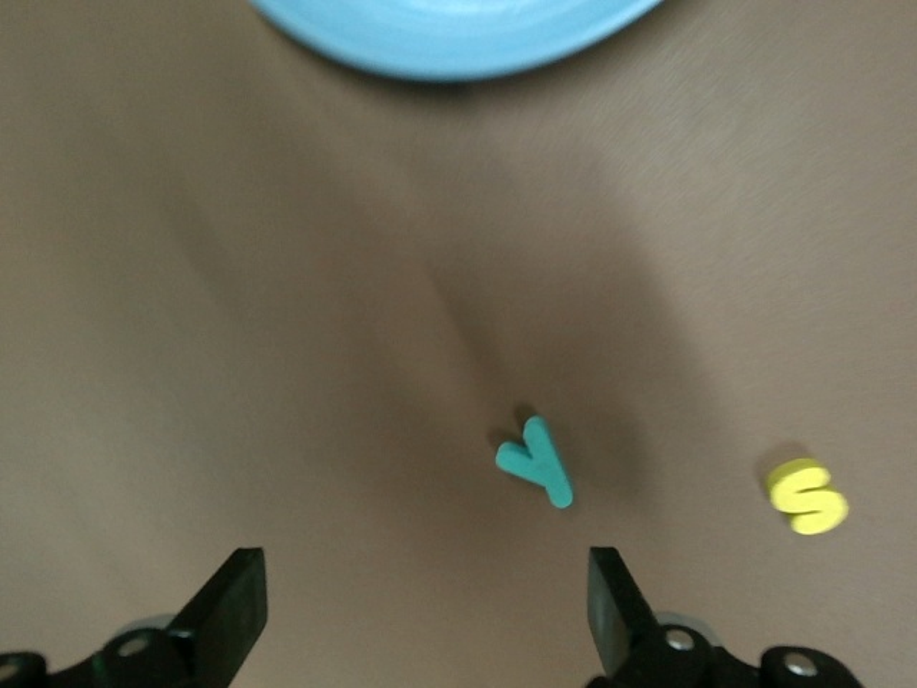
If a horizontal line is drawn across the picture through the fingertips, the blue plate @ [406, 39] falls above it.
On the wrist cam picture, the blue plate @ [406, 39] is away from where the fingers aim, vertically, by 16 centimeters up.
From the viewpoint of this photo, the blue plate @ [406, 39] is 17 centimeters away.
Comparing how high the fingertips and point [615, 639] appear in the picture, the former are higher.
